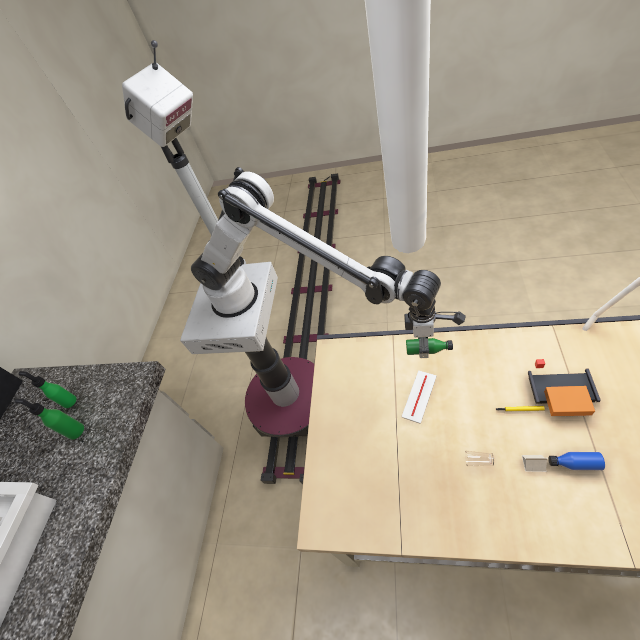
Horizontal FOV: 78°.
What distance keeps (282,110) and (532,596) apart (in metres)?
3.840

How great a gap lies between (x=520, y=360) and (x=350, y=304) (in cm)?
148.2

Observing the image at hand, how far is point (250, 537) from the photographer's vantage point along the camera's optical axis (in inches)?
79.81

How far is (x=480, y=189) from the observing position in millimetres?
3269

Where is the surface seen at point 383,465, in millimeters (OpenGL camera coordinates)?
(213, -489, -1335)

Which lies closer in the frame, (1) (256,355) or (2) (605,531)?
(2) (605,531)

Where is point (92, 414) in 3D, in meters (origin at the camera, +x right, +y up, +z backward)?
(-0.928, -0.385, -1.621)

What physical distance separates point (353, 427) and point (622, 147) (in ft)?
11.215

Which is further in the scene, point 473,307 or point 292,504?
point 473,307

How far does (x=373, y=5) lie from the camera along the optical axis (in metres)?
0.406

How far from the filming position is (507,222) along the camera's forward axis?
117.23 inches

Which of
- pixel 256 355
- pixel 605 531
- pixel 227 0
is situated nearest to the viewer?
pixel 605 531

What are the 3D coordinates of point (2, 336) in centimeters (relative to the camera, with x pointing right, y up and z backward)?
(-154.5, -8.0, -193.5)

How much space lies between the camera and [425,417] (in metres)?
1.404

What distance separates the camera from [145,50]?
127.37 inches

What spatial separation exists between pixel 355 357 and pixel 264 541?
112.0 cm

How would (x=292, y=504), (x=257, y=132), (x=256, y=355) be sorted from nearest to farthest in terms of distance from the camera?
1. (x=256, y=355)
2. (x=292, y=504)
3. (x=257, y=132)

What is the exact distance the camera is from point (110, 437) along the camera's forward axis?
5.036 feet

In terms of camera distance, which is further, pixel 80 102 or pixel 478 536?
pixel 80 102

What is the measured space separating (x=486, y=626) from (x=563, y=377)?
1101 mm

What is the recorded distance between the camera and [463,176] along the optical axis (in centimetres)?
341.8

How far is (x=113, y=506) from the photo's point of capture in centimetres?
141.6

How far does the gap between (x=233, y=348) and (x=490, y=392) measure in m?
0.947
